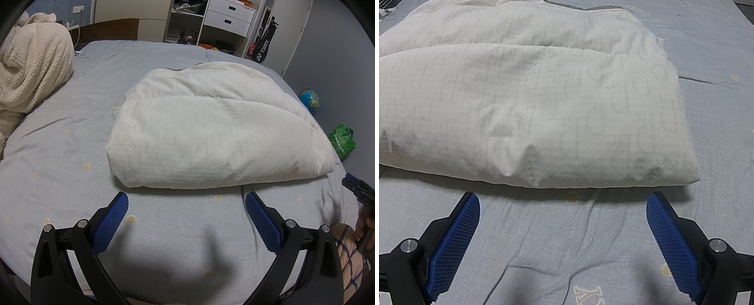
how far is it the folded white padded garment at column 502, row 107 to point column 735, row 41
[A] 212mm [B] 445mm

[B] 445mm

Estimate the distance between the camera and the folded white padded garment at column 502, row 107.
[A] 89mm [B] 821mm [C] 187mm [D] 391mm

[C] 187mm

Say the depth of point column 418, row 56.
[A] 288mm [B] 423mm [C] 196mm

[C] 196mm

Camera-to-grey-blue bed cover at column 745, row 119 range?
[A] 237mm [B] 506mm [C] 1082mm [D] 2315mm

[A] 237mm

